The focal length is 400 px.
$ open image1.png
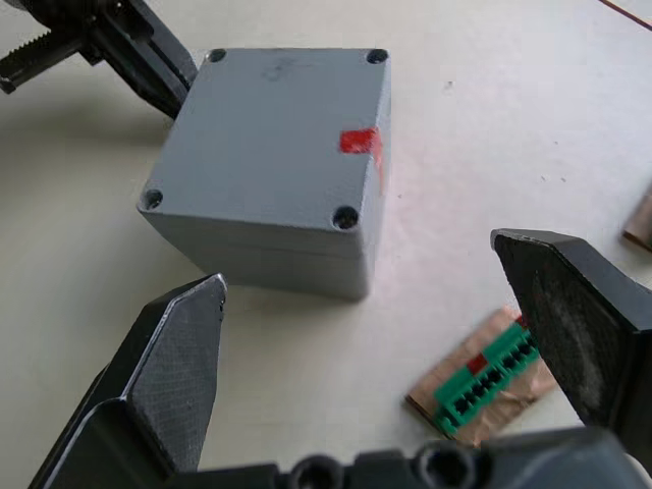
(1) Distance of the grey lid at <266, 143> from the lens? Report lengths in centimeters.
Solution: The depth of the grey lid at <266, 143> is 12.6 cm.
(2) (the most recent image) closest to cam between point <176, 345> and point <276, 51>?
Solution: Comparing point <176, 345> and point <276, 51>, the smaller distance from the camera belongs to point <176, 345>.
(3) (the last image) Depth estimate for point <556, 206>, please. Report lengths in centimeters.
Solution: The depth at point <556, 206> is 16.2 cm.
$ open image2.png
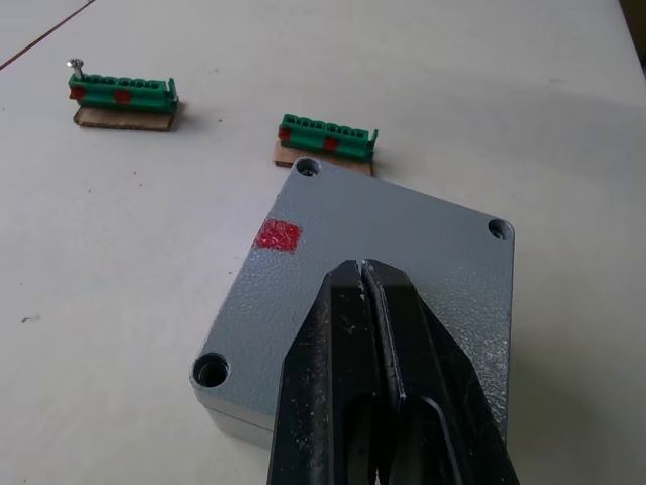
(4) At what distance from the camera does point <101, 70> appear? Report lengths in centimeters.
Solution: Seen from the camera, point <101, 70> lies at a depth of 22.4 cm.
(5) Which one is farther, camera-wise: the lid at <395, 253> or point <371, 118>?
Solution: Measured from the camera, the farther of the lid at <395, 253> and point <371, 118> is point <371, 118>.
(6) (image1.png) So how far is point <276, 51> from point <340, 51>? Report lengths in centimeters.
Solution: In the real scene, point <276, 51> and point <340, 51> are separated by 2.4 cm, point to point.
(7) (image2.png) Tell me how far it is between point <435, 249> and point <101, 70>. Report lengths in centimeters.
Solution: distance from point <435, 249> to point <101, 70> is roughly 21.7 cm
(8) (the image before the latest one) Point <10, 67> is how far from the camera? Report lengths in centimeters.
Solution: The distance from the camera to point <10, 67> is 16.6 cm.
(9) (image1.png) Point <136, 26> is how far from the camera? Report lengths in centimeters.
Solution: Point <136, 26> has a depth from the camera of 18.8 cm.
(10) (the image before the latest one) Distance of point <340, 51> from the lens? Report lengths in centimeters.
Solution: From the look of it, point <340, 51> is 14.1 cm from the camera.
